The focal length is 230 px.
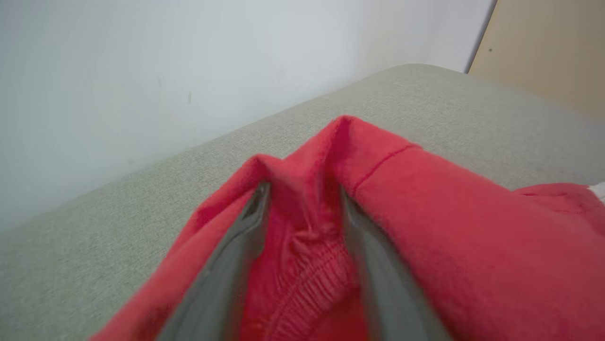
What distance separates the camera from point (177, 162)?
231 mm

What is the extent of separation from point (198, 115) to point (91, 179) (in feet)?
0.660

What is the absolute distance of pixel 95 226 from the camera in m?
0.169

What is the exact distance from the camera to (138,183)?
20.6 cm

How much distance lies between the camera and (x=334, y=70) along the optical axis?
562 mm

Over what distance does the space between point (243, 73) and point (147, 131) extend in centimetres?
19.9

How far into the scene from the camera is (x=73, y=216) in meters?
0.176

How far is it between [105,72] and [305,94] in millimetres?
374

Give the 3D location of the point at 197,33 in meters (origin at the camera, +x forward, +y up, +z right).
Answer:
(0.346, 0.231, -0.165)

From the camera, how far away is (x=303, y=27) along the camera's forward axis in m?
0.449

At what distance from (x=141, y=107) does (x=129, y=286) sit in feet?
1.052

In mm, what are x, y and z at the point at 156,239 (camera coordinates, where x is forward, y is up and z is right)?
(160, -41, -105)

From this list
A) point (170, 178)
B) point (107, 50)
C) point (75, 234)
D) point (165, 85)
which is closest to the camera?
point (75, 234)

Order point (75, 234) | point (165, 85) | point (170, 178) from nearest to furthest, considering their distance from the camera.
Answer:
point (75, 234) → point (170, 178) → point (165, 85)

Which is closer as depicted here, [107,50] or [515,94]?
[107,50]

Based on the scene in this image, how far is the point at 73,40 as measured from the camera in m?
0.264

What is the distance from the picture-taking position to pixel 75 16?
25.3 centimetres

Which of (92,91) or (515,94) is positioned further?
(515,94)

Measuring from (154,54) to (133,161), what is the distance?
7.03 inches

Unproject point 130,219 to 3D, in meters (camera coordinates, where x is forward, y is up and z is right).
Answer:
(0.173, -0.030, -0.134)

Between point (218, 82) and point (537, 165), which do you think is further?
point (218, 82)

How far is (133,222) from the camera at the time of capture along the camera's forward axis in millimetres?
172

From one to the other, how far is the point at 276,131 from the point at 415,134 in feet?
0.528
